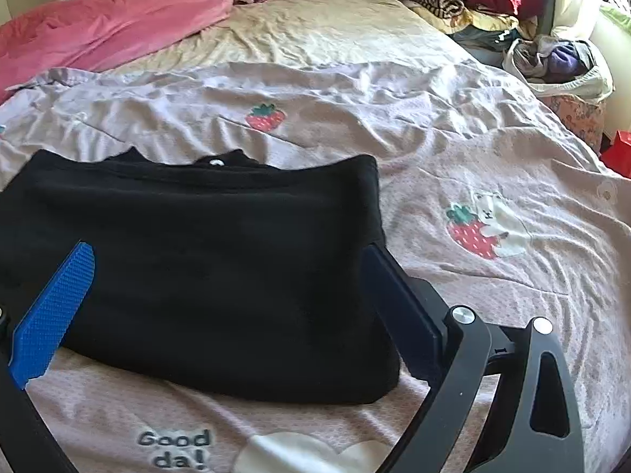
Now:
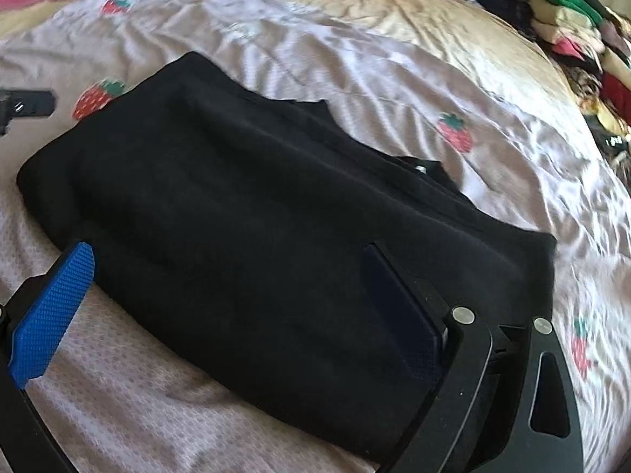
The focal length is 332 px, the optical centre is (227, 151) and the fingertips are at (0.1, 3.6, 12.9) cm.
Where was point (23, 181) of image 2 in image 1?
out of view
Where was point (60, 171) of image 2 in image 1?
out of view
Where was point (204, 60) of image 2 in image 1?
[48, 153]
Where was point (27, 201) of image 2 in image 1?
out of view
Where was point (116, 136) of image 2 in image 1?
out of view
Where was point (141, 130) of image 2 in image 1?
[10, 217]
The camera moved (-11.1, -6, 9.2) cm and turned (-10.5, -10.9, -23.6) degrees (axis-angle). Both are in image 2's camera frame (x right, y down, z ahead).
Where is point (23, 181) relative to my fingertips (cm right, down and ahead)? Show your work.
In image 1: out of view, so can't triangulate
Estimated depth ~ 21.1 cm
Right of the camera ~ -15.1 cm
Down from the camera ~ 2.2 cm
From the fingertips = (right, down, depth) - fingertips = (-15.1, 2.2, 21.1) - (0.1, 3.6, 12.9) = (-15.2, -1.4, 8.2) cm
Between the fingers? no
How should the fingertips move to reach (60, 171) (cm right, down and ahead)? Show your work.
In image 1: out of view, so can't triangulate
Estimated depth ~ 22.4 cm
Right of the camera ~ -12.5 cm
Down from the camera ~ 1.5 cm
From the fingertips = (right, down, depth) - fingertips = (-12.5, 1.5, 22.4) - (0.1, 3.6, 12.9) = (-12.6, -2.1, 9.5) cm
Between the fingers? no
